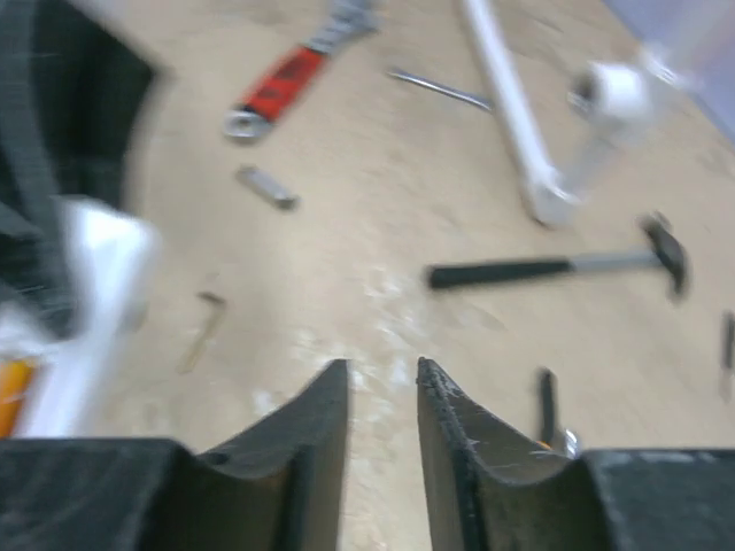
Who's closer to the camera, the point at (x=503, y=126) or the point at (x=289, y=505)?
The point at (x=289, y=505)
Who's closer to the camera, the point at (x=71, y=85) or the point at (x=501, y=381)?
The point at (x=71, y=85)
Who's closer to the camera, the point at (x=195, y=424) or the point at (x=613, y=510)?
The point at (x=613, y=510)
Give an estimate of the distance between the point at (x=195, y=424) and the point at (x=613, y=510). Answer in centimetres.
36.1 centimeters
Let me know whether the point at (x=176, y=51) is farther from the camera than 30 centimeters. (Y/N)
Y
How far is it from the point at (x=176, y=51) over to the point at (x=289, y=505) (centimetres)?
54.1 centimeters
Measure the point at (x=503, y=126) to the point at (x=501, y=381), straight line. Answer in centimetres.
26.5 centimeters
